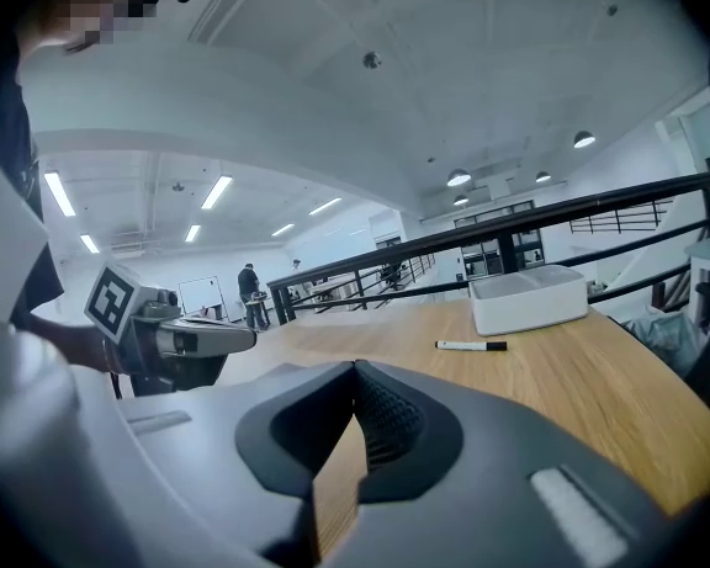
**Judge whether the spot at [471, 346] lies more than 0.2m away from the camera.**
Yes

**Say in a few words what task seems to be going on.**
Picking up a marker with a gripper

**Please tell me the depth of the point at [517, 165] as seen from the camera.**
~4.26m

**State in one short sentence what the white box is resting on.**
The white box is on the wooden table.

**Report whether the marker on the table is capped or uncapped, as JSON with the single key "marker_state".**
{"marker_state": "capped"}

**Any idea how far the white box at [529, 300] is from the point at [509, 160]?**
~7.13m

